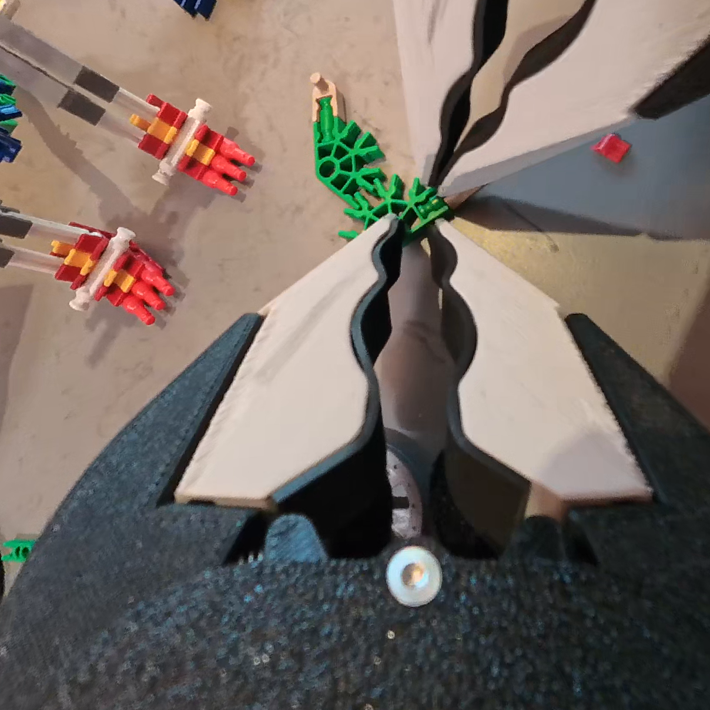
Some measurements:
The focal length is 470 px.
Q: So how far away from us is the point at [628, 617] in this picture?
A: Maybe 2.0 inches.
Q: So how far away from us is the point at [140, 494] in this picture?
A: Maybe 2.9 inches.
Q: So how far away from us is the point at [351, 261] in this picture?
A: Maybe 4.3 inches.
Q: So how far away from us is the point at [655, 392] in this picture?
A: Maybe 2.9 inches.
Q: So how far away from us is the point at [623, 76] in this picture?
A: Maybe 2.9 inches.
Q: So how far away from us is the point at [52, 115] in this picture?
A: Maybe 8.7 inches.
